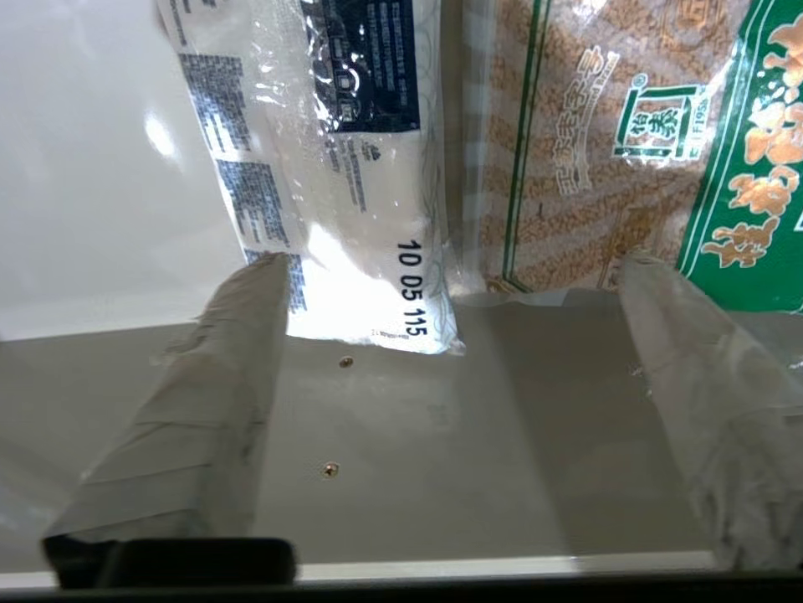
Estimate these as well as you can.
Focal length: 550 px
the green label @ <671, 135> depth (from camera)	20cm
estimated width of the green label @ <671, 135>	3cm
